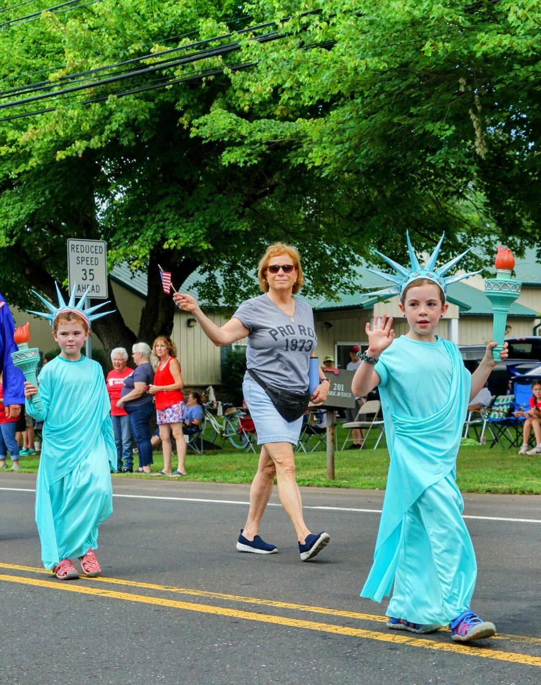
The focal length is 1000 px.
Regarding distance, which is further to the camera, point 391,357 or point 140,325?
point 140,325

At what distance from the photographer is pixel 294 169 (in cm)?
1939

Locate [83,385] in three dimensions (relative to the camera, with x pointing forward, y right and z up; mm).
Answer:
(6941, -1289, -299)

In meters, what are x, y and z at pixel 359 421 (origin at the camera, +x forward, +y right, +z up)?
(20.59, 1.83, -1.62)

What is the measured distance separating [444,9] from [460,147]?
255 centimetres

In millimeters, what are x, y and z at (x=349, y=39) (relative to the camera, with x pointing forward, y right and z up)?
(13219, 1041, 3985)

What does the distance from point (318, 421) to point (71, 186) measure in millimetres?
6916

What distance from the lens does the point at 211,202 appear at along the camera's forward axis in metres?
19.3

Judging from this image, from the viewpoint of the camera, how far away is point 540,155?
14.9 metres

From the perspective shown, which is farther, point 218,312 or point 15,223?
point 218,312

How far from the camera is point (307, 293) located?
87.5ft

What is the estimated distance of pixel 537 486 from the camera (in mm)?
11500

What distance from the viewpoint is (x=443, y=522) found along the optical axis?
4.66m

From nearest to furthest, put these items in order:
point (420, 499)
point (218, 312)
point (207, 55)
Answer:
point (420, 499)
point (207, 55)
point (218, 312)

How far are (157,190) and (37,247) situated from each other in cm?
440

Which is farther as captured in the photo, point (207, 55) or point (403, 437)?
point (207, 55)

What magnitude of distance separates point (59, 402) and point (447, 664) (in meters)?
3.52

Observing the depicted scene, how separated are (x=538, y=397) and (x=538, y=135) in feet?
12.7

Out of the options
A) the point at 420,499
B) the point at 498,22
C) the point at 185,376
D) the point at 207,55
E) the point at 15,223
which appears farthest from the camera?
the point at 185,376

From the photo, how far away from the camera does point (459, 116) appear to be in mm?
14070

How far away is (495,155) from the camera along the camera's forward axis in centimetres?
1666

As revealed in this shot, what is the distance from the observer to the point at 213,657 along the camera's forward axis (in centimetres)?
458

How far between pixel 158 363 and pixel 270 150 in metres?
5.77
